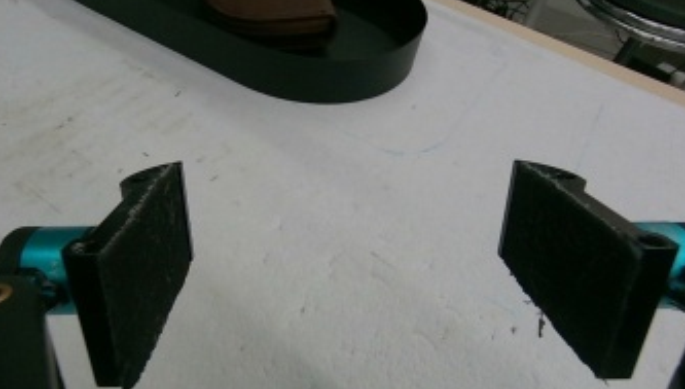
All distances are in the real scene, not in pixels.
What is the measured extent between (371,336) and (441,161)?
0.117m

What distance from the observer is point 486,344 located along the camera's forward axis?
0.179m

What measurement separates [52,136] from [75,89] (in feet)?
0.133

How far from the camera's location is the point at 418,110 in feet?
0.929

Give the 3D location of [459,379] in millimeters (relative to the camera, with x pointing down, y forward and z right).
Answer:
(69, 167, 43)

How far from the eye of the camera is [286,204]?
211 millimetres

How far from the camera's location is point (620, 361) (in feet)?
0.255

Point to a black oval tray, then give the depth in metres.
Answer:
(358, 64), 0.256 metres

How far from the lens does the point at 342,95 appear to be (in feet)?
0.879

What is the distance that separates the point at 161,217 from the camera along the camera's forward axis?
0.088 metres

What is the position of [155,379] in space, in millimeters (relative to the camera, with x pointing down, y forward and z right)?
(63, 145, -64)

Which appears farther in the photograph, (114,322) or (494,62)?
(494,62)

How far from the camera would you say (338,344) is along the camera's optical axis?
167 millimetres

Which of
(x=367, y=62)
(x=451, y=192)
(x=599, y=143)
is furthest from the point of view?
(x=599, y=143)

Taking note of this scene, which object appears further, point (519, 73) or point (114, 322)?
point (519, 73)

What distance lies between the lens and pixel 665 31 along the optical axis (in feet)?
2.753

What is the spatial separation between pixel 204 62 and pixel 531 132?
20.7 centimetres

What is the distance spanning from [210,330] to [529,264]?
0.376 ft
